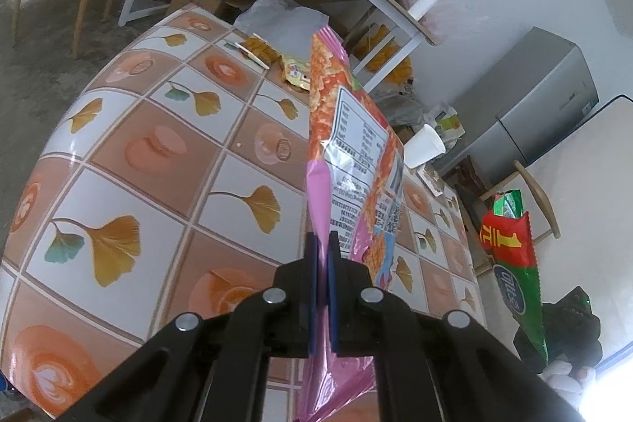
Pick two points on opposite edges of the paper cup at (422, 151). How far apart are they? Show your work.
True size ≈ 6.2 cm
Edges: (414, 135), (427, 161)
Apparent size = √((427 − 414)² + (161 − 135)²) = 29 px
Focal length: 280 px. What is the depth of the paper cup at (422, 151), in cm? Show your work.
Depth = focal length × true size ÷ apparent size = 280 × 6.2 ÷ 29 = 59.9 cm
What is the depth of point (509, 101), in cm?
159.3
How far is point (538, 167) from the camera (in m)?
1.54
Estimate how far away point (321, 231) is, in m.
0.11
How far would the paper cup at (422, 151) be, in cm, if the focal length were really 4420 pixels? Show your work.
Depth = focal length × true size ÷ apparent size = 4420 × 6.2 ÷ 29 = 945.0 cm
